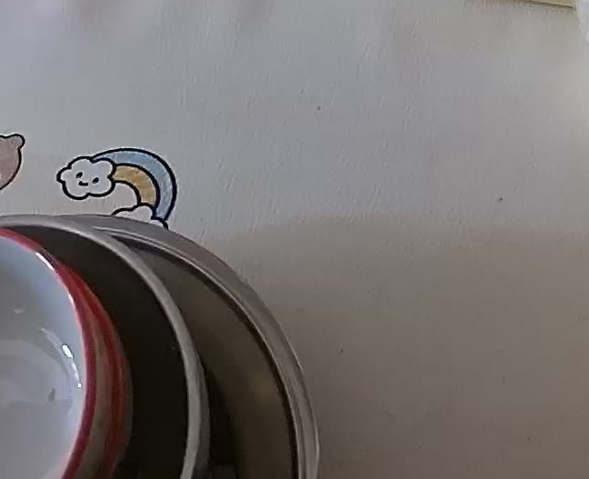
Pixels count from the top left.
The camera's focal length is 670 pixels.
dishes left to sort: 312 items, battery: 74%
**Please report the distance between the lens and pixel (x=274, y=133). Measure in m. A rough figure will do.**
0.26

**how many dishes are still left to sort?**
312 items

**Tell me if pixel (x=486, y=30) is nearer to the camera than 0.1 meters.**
No.

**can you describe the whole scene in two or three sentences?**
some round dishes are nested together in the lower left, with a white, red-rimmed bowl innermost and greyish dishes around it. they're on a pale cover printed with a smiling cloud and rainbow, plus part of a pinkish drawing at the left edge. the rest of the surface is mostly bare, with a soft shadow over the lower part.

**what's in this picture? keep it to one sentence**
a stack of round dishes sits on a pale surface with cartoon prints on it.

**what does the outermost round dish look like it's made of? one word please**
metal

